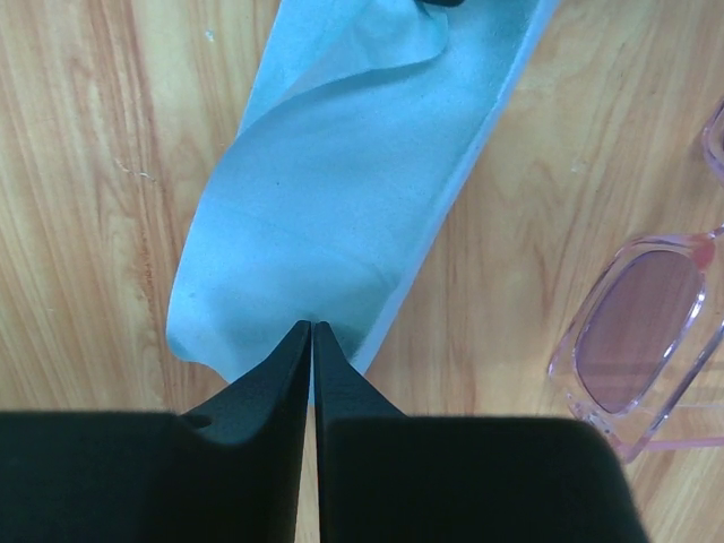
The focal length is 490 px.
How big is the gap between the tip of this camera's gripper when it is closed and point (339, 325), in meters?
0.009

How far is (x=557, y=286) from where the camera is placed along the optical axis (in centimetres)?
16.5

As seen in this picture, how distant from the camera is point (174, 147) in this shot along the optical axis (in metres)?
0.124

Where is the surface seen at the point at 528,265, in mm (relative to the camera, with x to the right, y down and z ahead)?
(53, -2, 159)

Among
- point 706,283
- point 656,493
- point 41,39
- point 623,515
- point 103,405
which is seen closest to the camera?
point 623,515

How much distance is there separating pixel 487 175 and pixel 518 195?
1.2 centimetres

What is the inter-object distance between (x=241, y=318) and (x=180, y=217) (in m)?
0.035

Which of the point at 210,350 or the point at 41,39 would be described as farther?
the point at 210,350

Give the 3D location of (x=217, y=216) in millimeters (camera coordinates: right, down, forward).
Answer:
(-40, -15, 131)

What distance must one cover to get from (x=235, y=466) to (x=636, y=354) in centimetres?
15.7

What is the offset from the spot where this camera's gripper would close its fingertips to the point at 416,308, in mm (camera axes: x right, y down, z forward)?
(33, -7, 11)

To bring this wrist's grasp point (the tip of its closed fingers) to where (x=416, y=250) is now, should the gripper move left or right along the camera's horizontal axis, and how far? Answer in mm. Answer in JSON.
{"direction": "right", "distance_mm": 31}

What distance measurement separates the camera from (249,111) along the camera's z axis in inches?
4.79

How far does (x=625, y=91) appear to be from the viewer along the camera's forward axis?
0.138 metres

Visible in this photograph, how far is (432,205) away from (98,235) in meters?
0.094

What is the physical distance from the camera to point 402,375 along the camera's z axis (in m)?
0.172

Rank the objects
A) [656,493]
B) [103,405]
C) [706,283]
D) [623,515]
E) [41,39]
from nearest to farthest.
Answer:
[623,515] → [41,39] → [706,283] → [103,405] → [656,493]

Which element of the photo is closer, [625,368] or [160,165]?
[160,165]

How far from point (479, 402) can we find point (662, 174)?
0.096 m

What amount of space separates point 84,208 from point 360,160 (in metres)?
0.076

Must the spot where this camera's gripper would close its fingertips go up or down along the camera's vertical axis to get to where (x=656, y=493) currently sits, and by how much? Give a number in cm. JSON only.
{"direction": "down", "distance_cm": 8.1}

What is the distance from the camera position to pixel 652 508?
0.231 meters

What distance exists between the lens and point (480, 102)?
12.8 cm

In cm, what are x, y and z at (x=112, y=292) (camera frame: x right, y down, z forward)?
(-7.4, 0.6, 13.9)

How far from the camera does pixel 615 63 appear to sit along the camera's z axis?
0.134 m

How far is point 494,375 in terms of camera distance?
0.178 m

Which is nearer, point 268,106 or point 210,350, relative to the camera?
point 268,106
